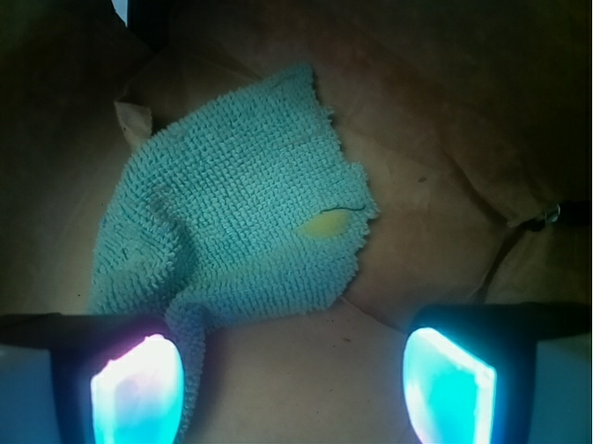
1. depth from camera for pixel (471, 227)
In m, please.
Approximately 0.111 m.
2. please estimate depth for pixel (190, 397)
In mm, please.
Approximately 94 mm.
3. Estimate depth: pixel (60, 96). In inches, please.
Approximately 4.3 in.
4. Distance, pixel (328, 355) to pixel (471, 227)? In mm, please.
Approximately 72 mm.
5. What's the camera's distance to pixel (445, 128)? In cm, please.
Approximately 10.4 cm.
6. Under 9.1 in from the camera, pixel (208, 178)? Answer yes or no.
Yes.
